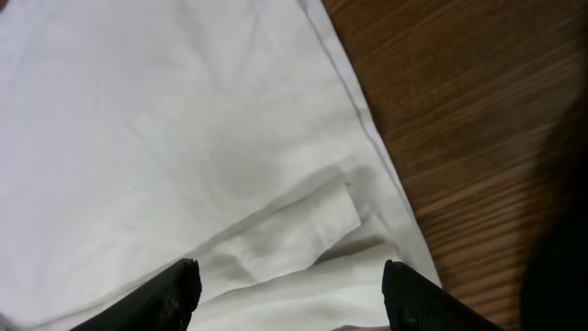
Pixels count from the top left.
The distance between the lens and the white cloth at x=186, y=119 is 20.7 cm.
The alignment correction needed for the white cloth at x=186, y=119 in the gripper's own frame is 7.3 cm left and 1.3 cm up.
